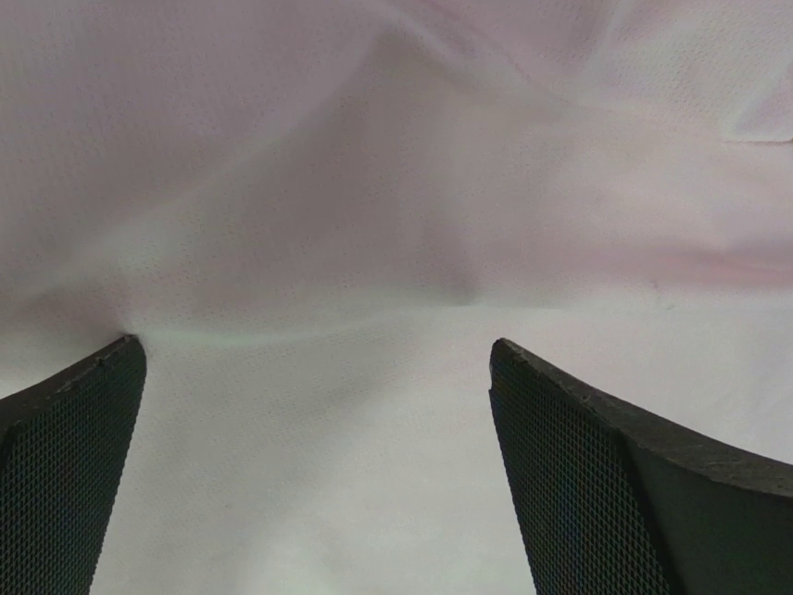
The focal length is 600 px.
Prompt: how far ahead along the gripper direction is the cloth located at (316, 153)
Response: 27 millimetres

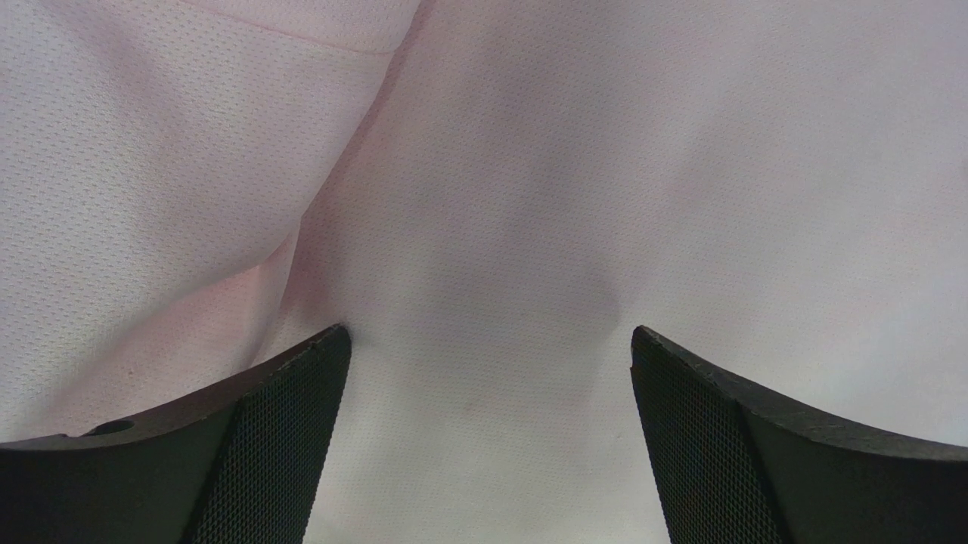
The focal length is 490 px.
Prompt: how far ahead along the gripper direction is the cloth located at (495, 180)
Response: 31 millimetres

